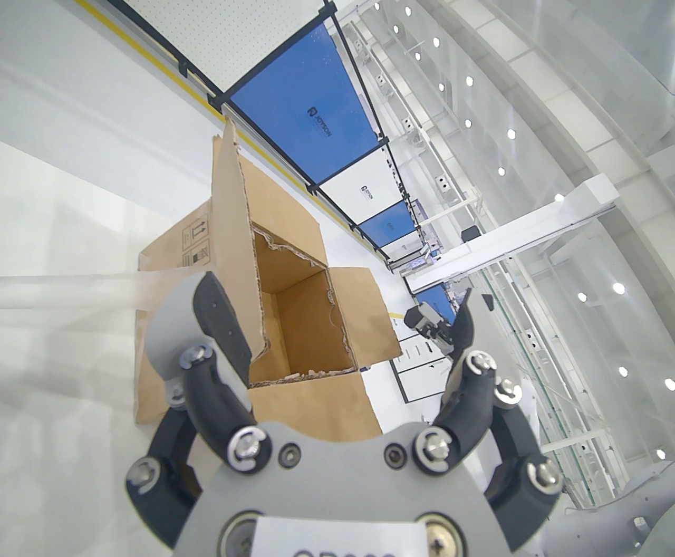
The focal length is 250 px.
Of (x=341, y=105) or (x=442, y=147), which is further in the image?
(x=442, y=147)

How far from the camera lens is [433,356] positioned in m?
2.976

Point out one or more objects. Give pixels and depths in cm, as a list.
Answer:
- box (306, 311): 55.8 cm

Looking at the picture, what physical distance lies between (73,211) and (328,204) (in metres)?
3.585

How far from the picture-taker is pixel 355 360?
0.484 m

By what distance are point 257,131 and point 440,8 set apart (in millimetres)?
6517

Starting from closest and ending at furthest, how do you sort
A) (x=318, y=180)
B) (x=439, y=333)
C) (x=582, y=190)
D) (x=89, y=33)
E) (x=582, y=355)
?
(x=439, y=333)
(x=89, y=33)
(x=318, y=180)
(x=582, y=190)
(x=582, y=355)

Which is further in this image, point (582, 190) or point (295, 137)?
point (582, 190)

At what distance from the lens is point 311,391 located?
325mm

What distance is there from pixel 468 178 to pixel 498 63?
241.4cm

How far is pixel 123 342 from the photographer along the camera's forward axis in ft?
0.995

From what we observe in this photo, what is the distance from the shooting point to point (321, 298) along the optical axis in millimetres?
546

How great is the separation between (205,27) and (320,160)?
1.518 metres

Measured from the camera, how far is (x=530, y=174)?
5.186 metres

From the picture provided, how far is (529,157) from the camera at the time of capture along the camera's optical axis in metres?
5.132

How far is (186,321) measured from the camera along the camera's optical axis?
0.084 metres

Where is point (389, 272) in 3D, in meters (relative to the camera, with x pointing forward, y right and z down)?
(5.654, 1.067, -0.125)

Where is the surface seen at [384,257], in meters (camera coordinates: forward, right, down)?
(5.612, 0.931, -0.476)
